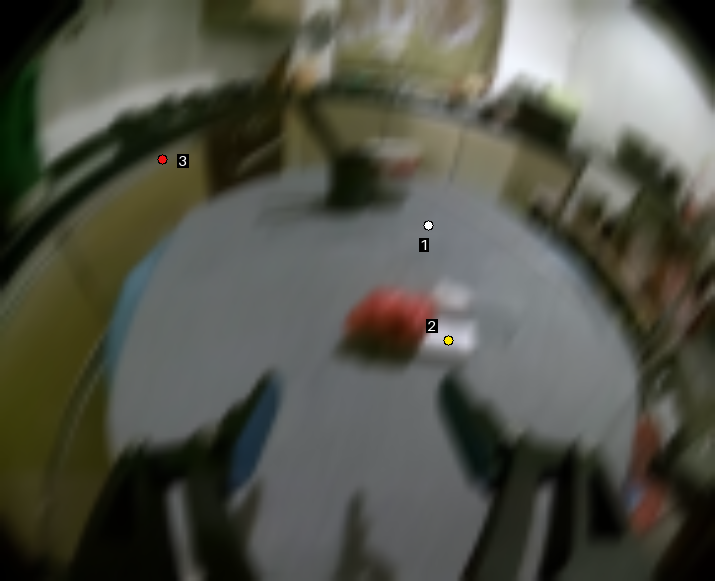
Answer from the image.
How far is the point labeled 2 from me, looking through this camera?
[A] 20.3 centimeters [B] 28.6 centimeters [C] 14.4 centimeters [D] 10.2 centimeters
B
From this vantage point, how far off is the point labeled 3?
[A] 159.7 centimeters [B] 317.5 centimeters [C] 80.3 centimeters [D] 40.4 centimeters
D
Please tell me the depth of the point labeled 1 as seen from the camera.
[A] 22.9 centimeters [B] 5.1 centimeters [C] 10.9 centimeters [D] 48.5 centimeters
D
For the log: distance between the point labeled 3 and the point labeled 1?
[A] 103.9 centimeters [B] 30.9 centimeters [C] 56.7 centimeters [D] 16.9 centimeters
C
